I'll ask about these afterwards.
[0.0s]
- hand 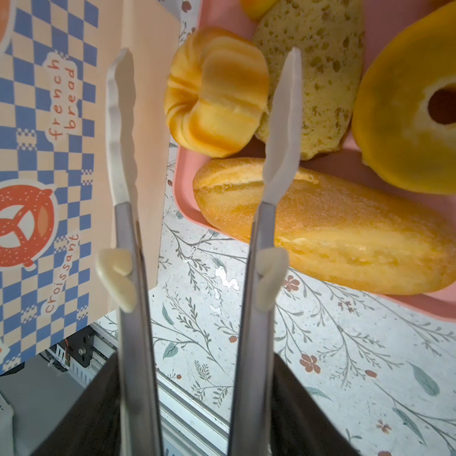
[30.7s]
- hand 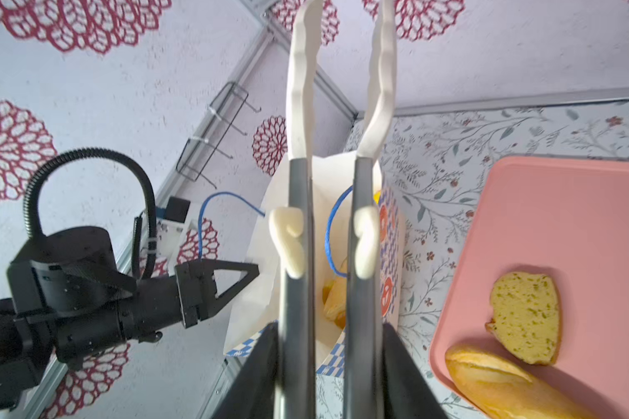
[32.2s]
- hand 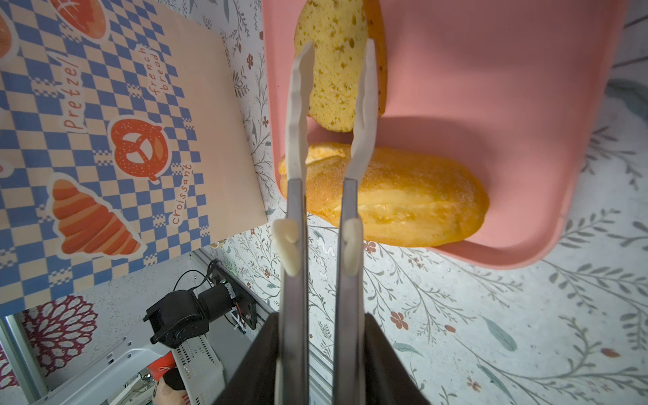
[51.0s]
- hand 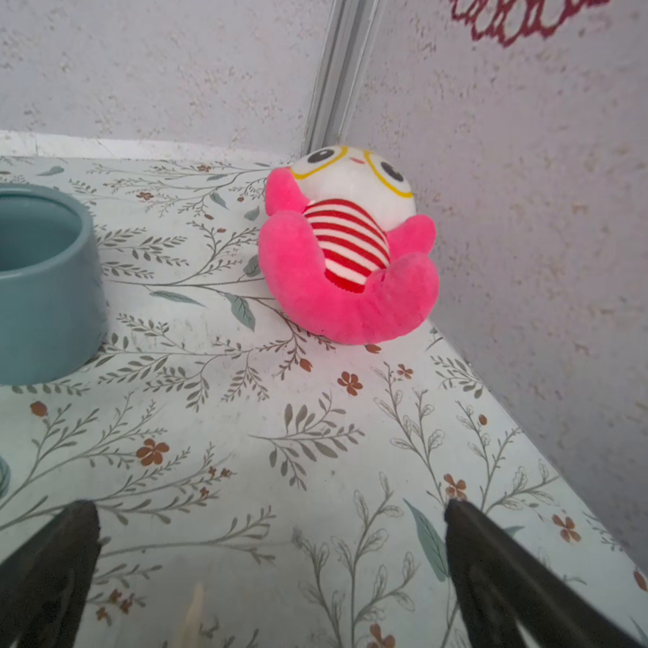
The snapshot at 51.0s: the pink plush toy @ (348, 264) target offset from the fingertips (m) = right: 0.049, up: 0.012 and forward: 0.156
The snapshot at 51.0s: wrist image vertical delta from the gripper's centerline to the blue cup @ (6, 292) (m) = up: 0.027
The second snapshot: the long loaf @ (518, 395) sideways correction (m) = right: 0.225
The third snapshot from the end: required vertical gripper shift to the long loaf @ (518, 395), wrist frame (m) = down: 0.277
